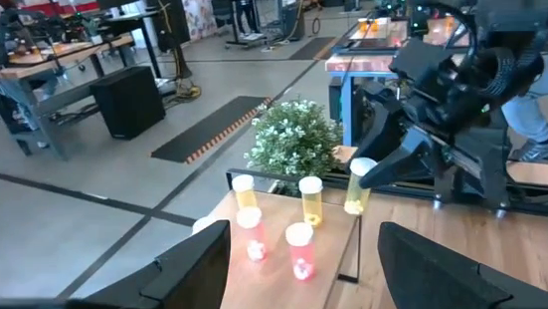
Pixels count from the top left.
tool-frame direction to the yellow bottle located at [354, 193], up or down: down
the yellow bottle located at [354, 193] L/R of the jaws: right
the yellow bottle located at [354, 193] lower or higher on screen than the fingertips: higher
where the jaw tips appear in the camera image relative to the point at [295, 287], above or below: above
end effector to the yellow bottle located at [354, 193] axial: 22.0 centimeters
